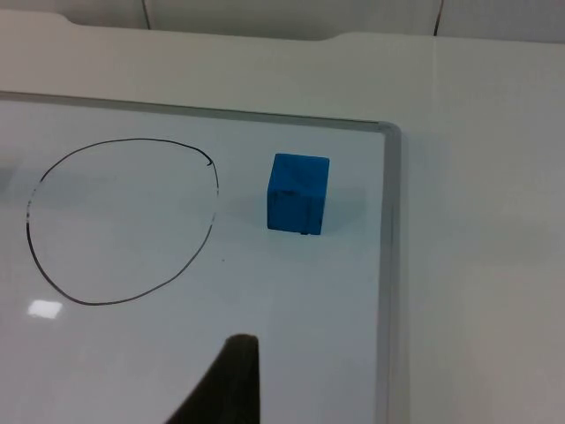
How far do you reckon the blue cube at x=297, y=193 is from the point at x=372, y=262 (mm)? 90 millimeters.
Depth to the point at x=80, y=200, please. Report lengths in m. 0.521 meters.
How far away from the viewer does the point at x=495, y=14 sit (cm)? 69.3 centimeters.
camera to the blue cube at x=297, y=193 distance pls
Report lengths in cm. 45.2 centimeters.
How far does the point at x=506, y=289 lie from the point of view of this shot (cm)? 45.3 centimeters.
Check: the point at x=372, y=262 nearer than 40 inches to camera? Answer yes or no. Yes.
